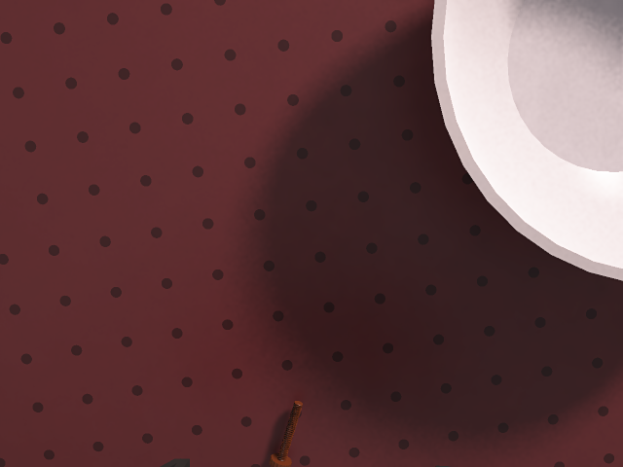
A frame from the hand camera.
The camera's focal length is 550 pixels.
depth at the point at [536, 395]:
17.9 centimeters
depth of the bolt at [287, 439]:
17.5 centimeters
viewer distance to the point at [303, 437]:
18.0 centimeters
the bolt at [287, 439] to the point at [536, 395] dist:
8.2 centimeters
the point at [112, 268] depth (from camera):
17.4 centimeters
depth at the point at [494, 74]:
16.1 centimeters
Distance (the point at [270, 413], the point at [303, 437]):
1.4 centimeters
the point at [270, 413] depth estimate:
18.0 centimeters
